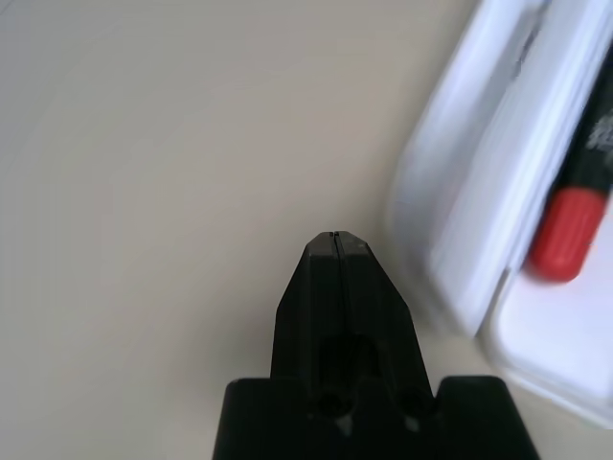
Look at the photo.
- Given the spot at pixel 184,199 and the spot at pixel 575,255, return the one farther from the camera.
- The spot at pixel 184,199.
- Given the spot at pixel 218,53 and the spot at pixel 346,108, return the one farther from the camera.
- The spot at pixel 218,53.
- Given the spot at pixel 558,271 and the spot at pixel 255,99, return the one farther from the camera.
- The spot at pixel 255,99.
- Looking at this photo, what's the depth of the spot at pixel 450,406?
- 5.8 centimetres.
